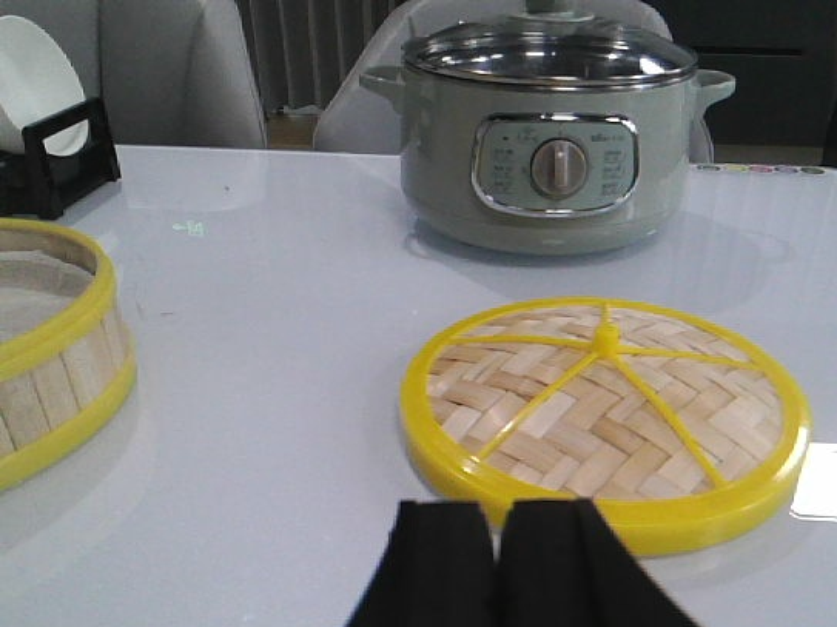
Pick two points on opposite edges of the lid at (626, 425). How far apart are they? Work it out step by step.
True size ~ 20.6 cm
Edge pixels: (405, 379), (801, 462)
Size in the image = sqrt((801 - 405)**2 + (462 - 379)**2) = 405 px
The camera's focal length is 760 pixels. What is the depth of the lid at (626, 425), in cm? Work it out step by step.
Depth = focal length * true size / size in the image = 760 * 20.6 / 405 = 38.7 cm
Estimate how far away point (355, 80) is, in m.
0.934
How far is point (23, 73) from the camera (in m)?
0.691
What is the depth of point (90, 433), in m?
0.396
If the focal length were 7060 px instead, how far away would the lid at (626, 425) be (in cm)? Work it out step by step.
Depth = focal length * true size / size in the image = 7060 * 20.6 / 405 = 359.1 cm
